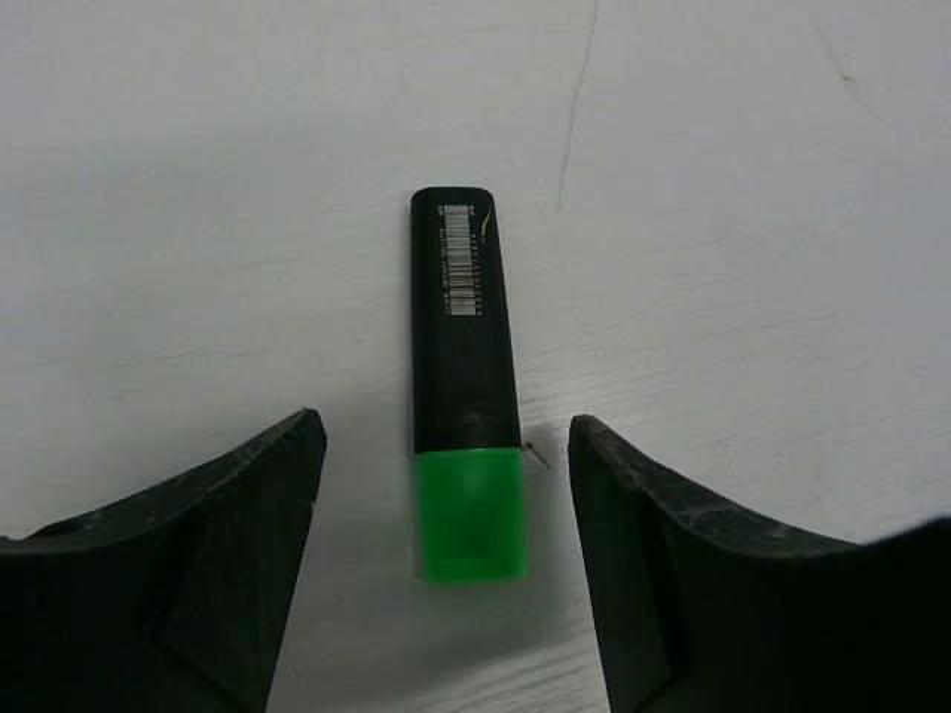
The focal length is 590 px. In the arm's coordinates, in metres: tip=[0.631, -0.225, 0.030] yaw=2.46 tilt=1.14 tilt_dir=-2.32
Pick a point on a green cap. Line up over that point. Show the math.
Green cap: at (473, 538)
Going straight down, the gripper lands at: (443, 427)
Gap right in the image ~ 0.007 m
Gap up in the image ~ -0.028 m
Image right, in the arm's axes = (cos(yaw), sin(yaw)) = (cos(2.46), sin(2.46)) = (-0.777, 0.630)
Image up, in the arm's axes = (-sin(yaw), cos(yaw)) = (-0.630, -0.777)
Move = gap right * image right + gap up * image up = 0.007 * (-0.777, 0.630) + (-0.028) * (-0.630, -0.777) = (0.012, 0.026) m
Target = tip + move = (0.631, -0.225) + (0.012, 0.026) = (0.643, -0.199) m
Distance to move = sqrt(0.012**2 + 0.026**2) = 0.029 m
Lined up already (within 0.02 m)? 0.029 >= 0.02, so no
